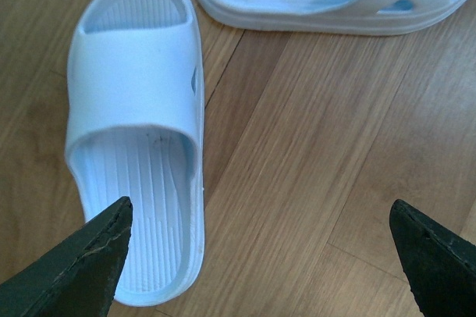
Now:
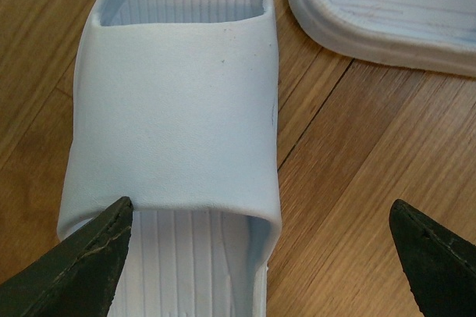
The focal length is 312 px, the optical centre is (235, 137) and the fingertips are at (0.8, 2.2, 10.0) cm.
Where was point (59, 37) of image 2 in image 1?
[49, 36]
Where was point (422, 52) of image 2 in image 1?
[281, 18]
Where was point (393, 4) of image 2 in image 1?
out of view
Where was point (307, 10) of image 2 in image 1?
[207, 1]
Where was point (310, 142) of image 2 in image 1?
[224, 85]
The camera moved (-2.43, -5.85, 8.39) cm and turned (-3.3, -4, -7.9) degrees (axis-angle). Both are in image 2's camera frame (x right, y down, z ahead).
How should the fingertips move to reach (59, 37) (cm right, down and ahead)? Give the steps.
Match in image 1: (49, 36)
Lens distortion: small
Without the rotation = (49, 36) rotated by (3.3, 4, 7.9) degrees = (90, -3)
Shift in y = -3 - 37 = -40 px
Pixels from centre = -3 - 137 = -140 px
Depth = (focal length * move down - pixels from centre * move ahead) / shift = (312 * (-5.85) - (-140) * 8.39) / (-40) = (-1825.2 - (-1174.6)) / (-40) = -650.6 / (-40) = 16.3 cm
Right of the camera = (x - centre x) * depth / focal length = (59 - 235) * 16.3 / 312 = -9.2 cm
Down from the camera = (y - centre y) * depth / focal length = (37 - 137) * 16.3 / 312 = -5.2 cm
From the fingertips = (right, down, depth) - fingertips = (-9.2, -5.2, 16.3) - (0.8, 2.2, 10.0) = (-10.0, -7.4, 6.3) cm
If I closed now, would that point be between the fingertips? no
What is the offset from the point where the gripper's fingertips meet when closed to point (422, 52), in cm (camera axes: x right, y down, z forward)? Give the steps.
Match in image 1: (281, 18)
Lens distortion: small
Without the rotation = (281, 18) rotated by (3.3, 4, 7.9) degrees = (323, 4)
Shift in x = 323 - 422 = -99 px
Pixels from centre = 323 - 235 = 88 px
Depth = (focal length * move right - pixels from centre * move ahead) / shift = (312 * (-2.43) - 88 * 8.39) / (-99) = (-758.16 - 738.32) / (-99) = -1496.48 / (-99) = 15.1 cm
Right of the camera = (x - centre x) * depth / focal length = (422 - 235) * 15.1 / 312 = 9.1 cm
Down from the camera = (y - centre y) * depth / focal length = (52 - 137) * 15.1 / 312 = -4.1 cm
From the fingertips = (right, down, depth) - fingertips = (9.1, -4.1, 15.1) - (0.8, 2.2, 10.0) = (8.3, -6.3, 5.1) cm
If I closed now, would that point be between the fingertips? no
